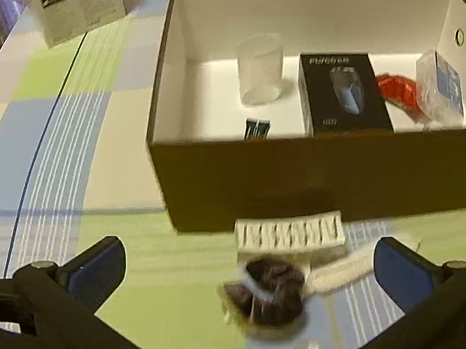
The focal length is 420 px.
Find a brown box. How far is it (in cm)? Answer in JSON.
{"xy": [217, 178], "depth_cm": 28.8}
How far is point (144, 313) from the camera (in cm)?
29.5
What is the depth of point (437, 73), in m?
0.404
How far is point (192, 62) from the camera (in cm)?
48.9
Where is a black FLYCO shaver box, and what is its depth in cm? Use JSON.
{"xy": [341, 97], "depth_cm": 39.0}
